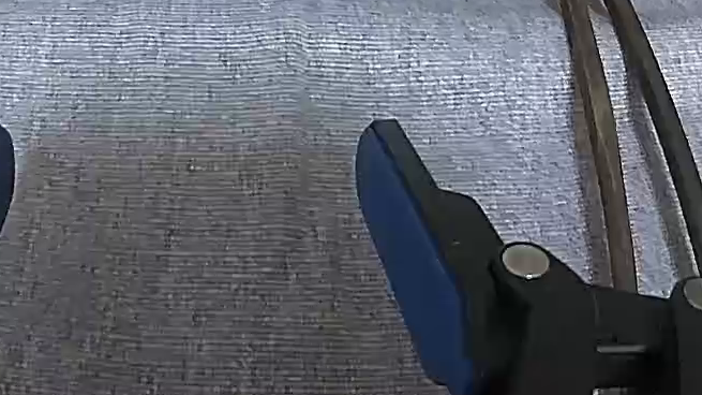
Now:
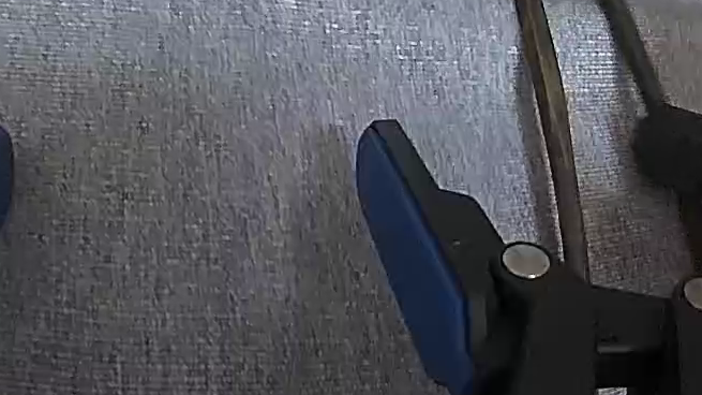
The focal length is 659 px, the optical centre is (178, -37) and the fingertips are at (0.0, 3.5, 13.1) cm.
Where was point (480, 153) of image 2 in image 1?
[527, 180]
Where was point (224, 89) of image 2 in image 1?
[269, 131]
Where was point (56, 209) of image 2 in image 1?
[108, 245]
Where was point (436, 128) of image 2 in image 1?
[482, 156]
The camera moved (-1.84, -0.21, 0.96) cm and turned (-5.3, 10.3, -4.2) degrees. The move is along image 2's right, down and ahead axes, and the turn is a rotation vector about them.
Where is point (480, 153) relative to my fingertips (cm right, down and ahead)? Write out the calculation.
In image 1: (527, 180)
Lens distortion: too large to triangulate
Estimated depth: about 13.4 cm
Right of the camera: about 6.9 cm
Down from the camera: about 4.3 cm
Offset = (right, down, depth) - fingertips = (6.9, 4.3, 13.4) - (0.0, 3.5, 13.1) = (6.9, 0.8, 0.3) cm
Between the fingers? no
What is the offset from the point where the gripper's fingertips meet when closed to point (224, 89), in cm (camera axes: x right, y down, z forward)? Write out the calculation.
In image 1: (269, 131)
Lens distortion: small
Corrected for the turn = (269, 131) rotated by (5.3, -10.3, 4.2) degrees = (139, 68)
Shift in x = 139 - 224 = -85 px
Pixels from centre = 139 - 178 = -39 px
Depth = (focal length * move right - pixels from centre * move ahead) / shift = (659 * (-1.84) - (-39) * 0.96) / (-85) = (-1212.56 - (-37.44)) / (-85) = -1175.12 / (-85) = 13.8 cm
Right of the camera = (x - centre x) * depth / focal length = (224 - 178) * 13.8 / 659 = 1.0 cm
Down from the camera = (y - centre y) * depth / focal length = (89 - (-37)) * 13.8 / 659 = 2.6 cm
Offset = (right, down, depth) - fingertips = (1.0, 2.6, 13.8) - (0.0, 3.5, 13.1) = (1.0, -0.9, 0.7) cm
Between the fingers? maybe
